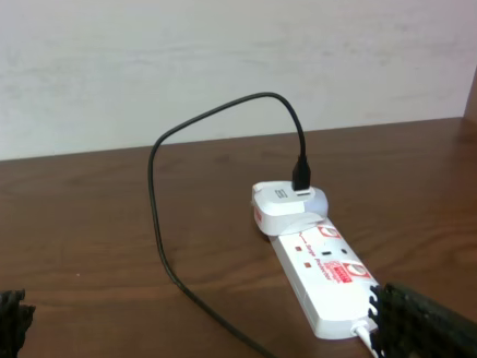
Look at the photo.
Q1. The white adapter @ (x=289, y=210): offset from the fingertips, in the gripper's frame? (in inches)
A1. Right by 3.6 inches / down by 3.3 inches / forward by 9.0 inches

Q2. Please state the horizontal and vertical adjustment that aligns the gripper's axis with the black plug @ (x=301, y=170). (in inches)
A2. Right by 4.2 inches / down by 2.1 inches

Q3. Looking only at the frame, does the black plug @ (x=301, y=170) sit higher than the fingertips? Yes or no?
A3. Yes

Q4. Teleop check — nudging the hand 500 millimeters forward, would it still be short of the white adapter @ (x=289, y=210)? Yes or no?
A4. No

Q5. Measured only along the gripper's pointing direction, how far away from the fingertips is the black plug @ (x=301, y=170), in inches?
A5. ~9.9 inches

